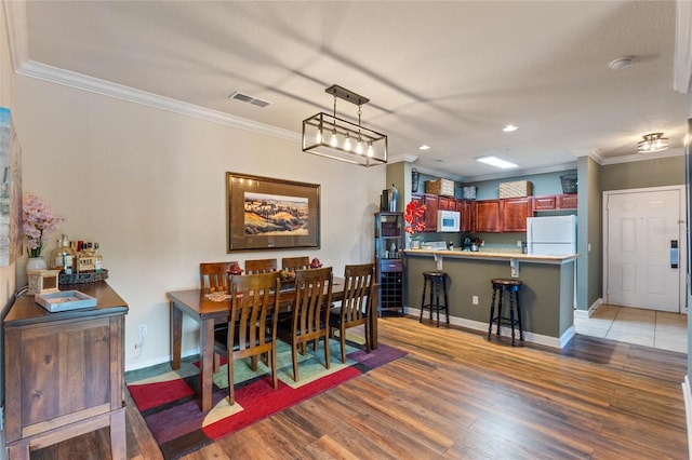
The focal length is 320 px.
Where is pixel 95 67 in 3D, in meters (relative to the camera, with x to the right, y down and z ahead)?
(-2.02, -1.31, 2.57)

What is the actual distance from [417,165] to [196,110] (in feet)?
13.6

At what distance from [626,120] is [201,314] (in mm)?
4893

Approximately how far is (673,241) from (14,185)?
7.94 meters

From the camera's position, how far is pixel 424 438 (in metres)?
2.07

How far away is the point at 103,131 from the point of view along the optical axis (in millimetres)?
2873

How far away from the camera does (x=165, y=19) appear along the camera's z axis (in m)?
1.99

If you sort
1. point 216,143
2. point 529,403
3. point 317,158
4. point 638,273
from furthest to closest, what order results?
point 638,273 > point 317,158 > point 216,143 > point 529,403

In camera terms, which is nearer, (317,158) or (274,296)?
(274,296)

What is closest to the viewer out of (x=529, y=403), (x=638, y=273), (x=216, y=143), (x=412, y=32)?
(x=412, y=32)

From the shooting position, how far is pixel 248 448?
6.49 feet

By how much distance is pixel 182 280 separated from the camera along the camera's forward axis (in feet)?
10.9

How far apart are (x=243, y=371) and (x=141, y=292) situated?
4.09ft

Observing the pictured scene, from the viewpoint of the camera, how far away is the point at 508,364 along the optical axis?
325cm

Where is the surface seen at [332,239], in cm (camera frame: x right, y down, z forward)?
(-20, 14, 478)

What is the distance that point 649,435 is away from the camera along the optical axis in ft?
6.97

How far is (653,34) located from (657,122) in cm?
232

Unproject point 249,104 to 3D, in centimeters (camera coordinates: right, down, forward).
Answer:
(-100, -130, 329)

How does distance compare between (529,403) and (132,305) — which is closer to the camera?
(529,403)

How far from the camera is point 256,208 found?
3863 mm

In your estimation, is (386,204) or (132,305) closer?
(132,305)

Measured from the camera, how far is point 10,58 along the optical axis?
2.14 m

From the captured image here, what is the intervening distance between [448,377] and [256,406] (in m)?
1.70
